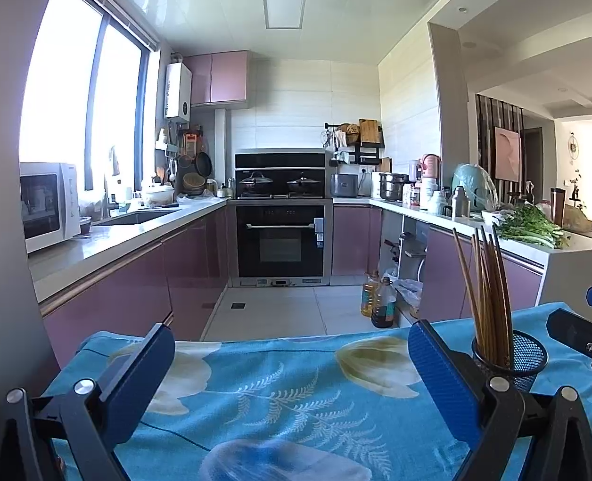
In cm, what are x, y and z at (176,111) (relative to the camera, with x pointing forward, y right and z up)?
(223.5, -104.8, 114.1)

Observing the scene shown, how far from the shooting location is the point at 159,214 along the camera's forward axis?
1650 millimetres

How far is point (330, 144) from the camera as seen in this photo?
291.7 centimetres

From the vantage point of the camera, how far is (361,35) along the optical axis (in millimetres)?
2095

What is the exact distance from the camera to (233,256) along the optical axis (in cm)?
255.1

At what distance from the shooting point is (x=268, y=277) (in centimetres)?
263.1

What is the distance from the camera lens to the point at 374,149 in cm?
294.5

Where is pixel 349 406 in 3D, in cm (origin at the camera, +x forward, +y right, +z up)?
(29.1, 6.2, -19.1)

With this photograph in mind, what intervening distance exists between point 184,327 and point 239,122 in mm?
2301

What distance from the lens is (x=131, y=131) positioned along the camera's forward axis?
1.996 m

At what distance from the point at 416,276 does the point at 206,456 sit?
1799 mm

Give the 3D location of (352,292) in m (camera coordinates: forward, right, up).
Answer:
(2.528, 0.502, -0.460)

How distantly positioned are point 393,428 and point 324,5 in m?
2.389

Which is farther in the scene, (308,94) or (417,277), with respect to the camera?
(308,94)

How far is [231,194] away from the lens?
2.748 meters

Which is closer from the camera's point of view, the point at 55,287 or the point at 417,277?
the point at 55,287

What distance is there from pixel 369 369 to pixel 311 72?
124.47 inches

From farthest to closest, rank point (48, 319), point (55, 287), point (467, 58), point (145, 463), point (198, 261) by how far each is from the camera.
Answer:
point (467, 58)
point (198, 261)
point (55, 287)
point (48, 319)
point (145, 463)

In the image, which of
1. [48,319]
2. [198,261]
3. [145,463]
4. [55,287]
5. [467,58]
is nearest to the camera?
[145,463]

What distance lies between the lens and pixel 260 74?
2.766 meters

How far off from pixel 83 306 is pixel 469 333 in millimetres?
801

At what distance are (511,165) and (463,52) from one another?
6.152ft
